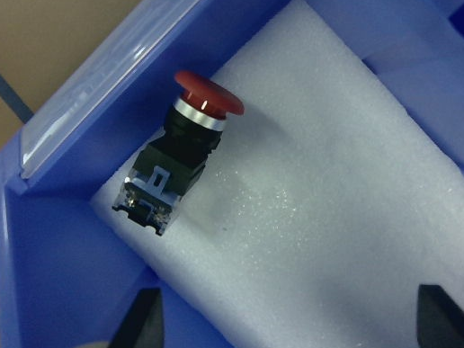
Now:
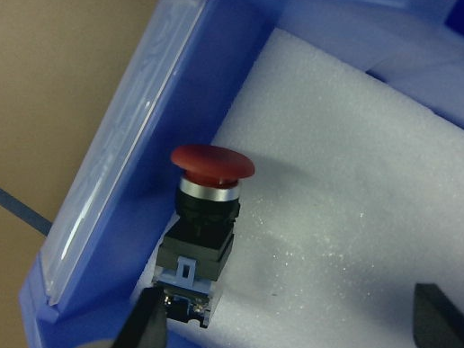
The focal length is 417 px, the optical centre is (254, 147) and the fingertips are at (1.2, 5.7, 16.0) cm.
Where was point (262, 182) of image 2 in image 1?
[243, 127]
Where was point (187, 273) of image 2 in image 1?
[158, 183]
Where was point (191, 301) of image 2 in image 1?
[154, 209]
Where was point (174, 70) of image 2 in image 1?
[201, 0]
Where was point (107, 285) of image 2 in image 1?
[76, 178]
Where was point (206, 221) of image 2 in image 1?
[189, 141]
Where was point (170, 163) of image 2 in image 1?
[171, 81]
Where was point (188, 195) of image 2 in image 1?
[180, 114]
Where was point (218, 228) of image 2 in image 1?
[197, 152]
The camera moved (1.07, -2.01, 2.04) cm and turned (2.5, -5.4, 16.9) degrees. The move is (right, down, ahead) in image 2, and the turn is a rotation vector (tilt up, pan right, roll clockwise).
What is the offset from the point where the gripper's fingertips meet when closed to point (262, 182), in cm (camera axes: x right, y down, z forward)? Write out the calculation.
Same point in image 1: (243, 127)
Lens distortion: small
Without the rotation = (243, 127) rotated by (-2.5, 5.4, -16.9) degrees = (279, 143)
Parallax in y = 143 - 182 = -39 px
Pixels from centre = 143 - 147 = -4 px
Depth = (focal length * move down - pixels from centre * move ahead) / parallax = (417 * (-2.01) - (-4) * 2.04) / (-39) = (-838.17 - (-8.16)) / (-39) = -830.01 / (-39) = 21.3 cm
Right of the camera = (x - centre x) * depth / focal length = (262 - 254) * 21.3 / 417 = 0.4 cm
Down from the camera = (y - centre y) * depth / focal length = (182 - 147) * 21.3 / 417 = 1.8 cm
Offset = (right, down, depth) - fingertips = (0.4, 1.8, 21.3) - (1.2, 5.7, 16.0) = (-0.8, -3.9, 5.3) cm
Between the fingers? no
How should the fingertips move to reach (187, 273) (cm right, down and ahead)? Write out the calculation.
Same point in image 1: (158, 183)
Lens distortion: small
Without the rotation = (158, 183) rotated by (-2.5, 5.4, -16.9) degrees = (215, 221)
Parallax in y = 221 - 273 = -52 px
Pixels from centre = 221 - 147 = 74 px
Depth = (focal length * move down - pixels from centre * move ahead) / parallax = (417 * (-2.01) - 74 * 2.04) / (-52) = (-838.17 - 150.96) / (-52) = -989.13 / (-52) = 19.0 cm
Right of the camera = (x - centre x) * depth / focal length = (187 - 254) * 19.0 / 417 = -3.1 cm
Down from the camera = (y - centre y) * depth / focal length = (273 - 147) * 19.0 / 417 = 5.7 cm
Offset = (right, down, depth) - fingertips = (-3.1, 5.7, 19.0) - (1.2, 5.7, 16.0) = (-4.3, 0.0, 3.0) cm
Between the fingers? no
